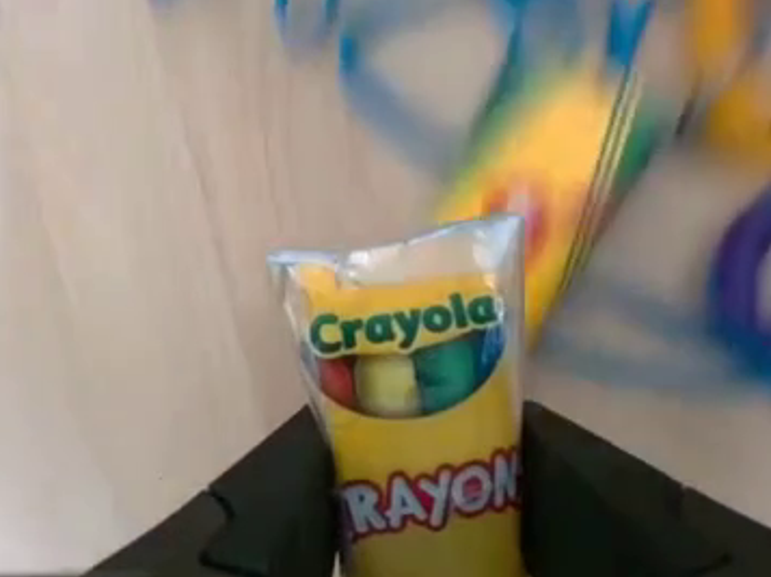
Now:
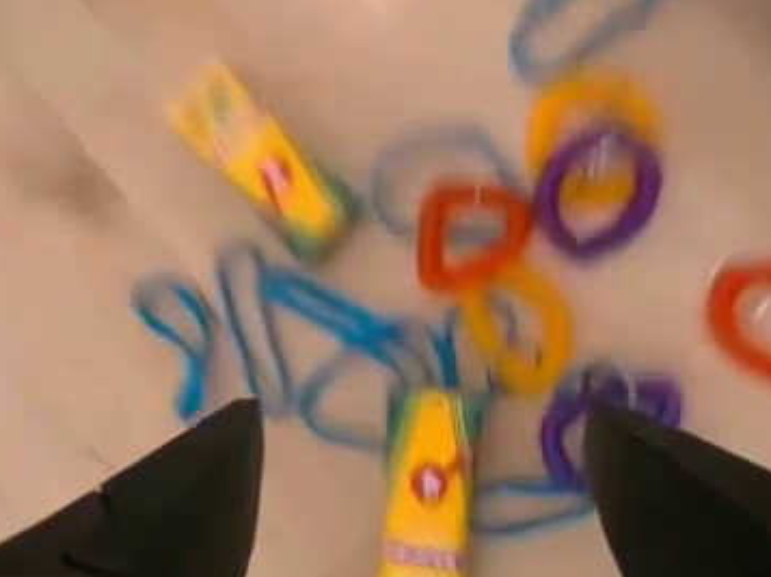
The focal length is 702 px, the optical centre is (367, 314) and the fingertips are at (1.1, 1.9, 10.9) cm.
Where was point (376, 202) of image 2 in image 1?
out of view
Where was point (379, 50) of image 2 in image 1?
out of view
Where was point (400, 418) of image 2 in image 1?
[507, 112]
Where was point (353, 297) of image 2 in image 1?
out of view
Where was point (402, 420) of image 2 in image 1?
[510, 117]
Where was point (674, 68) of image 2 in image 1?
out of view
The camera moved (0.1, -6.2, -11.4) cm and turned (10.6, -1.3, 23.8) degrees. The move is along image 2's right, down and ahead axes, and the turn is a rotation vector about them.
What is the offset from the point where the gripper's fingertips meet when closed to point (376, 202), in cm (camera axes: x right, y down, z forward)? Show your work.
Match in image 1: out of view, so can't triangulate
Depth by eye ≈ 30.9 cm
Right of the camera = (x - centre x) · depth / focal length = (376 - 367) · 30.9 / 702 = 0.4 cm
Down from the camera = (y - centre y) · depth / focal length = (202 - 314) · 30.9 / 702 = -4.9 cm
Offset = (right, down, depth) - fingertips = (0.4, -4.9, 30.9) - (1.1, 1.9, 10.9) = (-0.7, -6.8, 20.0) cm
Would the fingertips close on that exact spot? no
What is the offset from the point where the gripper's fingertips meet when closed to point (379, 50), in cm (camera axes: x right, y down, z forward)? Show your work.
Match in image 1: out of view, so can't triangulate
Depth by eye ≈ 31.6 cm
Right of the camera = (x - centre x) · depth / focal length = (379 - 367) · 31.6 / 702 = 0.5 cm
Down from the camera = (y - centre y) · depth / focal length = (50 - 314) · 31.6 / 702 = -11.9 cm
Offset = (right, down, depth) - fingertips = (0.5, -11.9, 31.6) - (1.1, 1.9, 10.9) = (-0.6, -13.8, 20.7) cm
Would the fingertips close on that exact spot? no
